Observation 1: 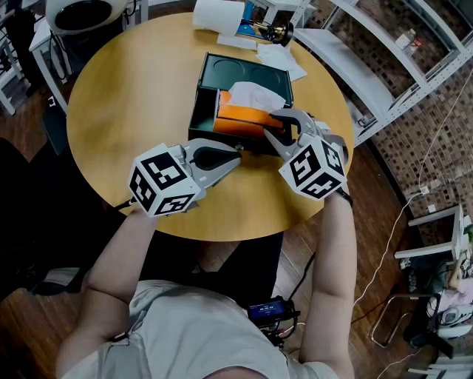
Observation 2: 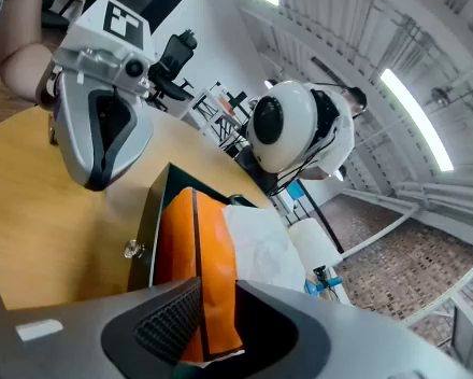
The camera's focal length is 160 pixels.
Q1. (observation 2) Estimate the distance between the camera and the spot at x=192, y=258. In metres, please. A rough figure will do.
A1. That's 0.10 m.

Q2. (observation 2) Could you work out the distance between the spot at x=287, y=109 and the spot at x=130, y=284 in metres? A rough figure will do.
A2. Roughly 0.51 m in a straight line.

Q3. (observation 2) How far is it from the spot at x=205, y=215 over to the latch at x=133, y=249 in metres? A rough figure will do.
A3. It comes to 0.07 m.

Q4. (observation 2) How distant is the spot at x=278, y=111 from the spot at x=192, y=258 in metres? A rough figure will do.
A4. Just about 0.49 m.

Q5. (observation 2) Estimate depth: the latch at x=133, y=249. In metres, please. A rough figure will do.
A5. About 0.12 m from the camera.

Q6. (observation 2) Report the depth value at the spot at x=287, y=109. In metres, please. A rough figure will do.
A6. 0.44 m or so.

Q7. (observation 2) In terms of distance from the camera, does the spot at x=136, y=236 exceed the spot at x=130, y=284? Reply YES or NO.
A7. YES

